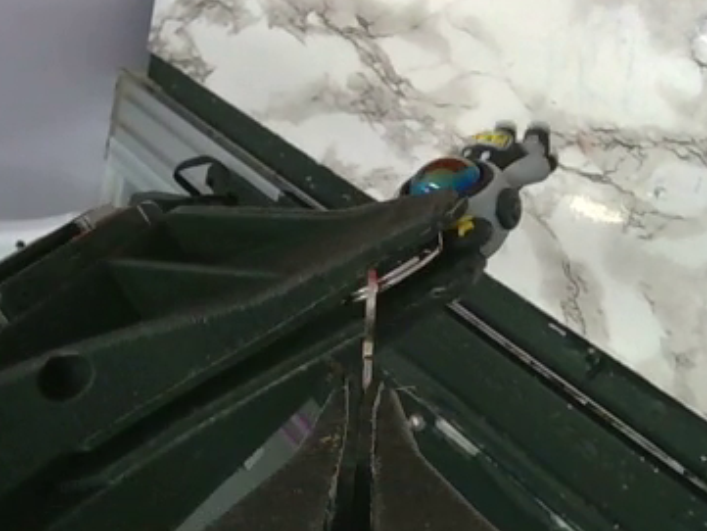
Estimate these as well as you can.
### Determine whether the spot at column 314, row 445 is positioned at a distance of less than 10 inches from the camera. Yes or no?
Yes.

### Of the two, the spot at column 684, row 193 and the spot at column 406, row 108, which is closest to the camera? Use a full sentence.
Out of the spot at column 684, row 193 and the spot at column 406, row 108, closest to the camera is the spot at column 684, row 193.

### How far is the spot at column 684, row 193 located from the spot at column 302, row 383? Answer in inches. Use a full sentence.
The spot at column 684, row 193 and the spot at column 302, row 383 sit about 11 inches from each other.

